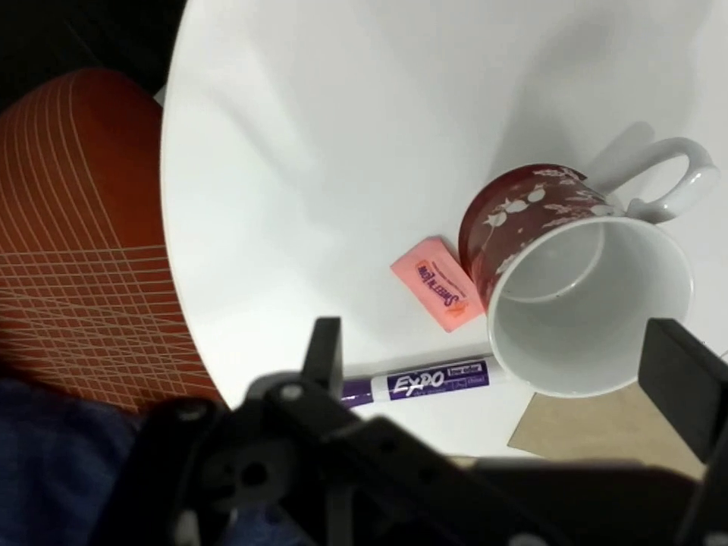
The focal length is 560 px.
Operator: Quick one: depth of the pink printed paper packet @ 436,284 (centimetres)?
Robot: Roughly 33 cm.
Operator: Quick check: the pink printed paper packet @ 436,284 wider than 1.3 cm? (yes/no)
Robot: Yes
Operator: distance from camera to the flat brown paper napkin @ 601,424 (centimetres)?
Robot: Roughly 39 cm.
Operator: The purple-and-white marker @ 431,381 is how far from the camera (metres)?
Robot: Looks like 0.35 m.
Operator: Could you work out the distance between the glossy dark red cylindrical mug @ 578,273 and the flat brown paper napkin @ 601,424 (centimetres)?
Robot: Straight line: 12 cm.
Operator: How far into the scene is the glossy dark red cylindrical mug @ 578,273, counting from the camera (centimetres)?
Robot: The glossy dark red cylindrical mug @ 578,273 sits about 34 cm away.
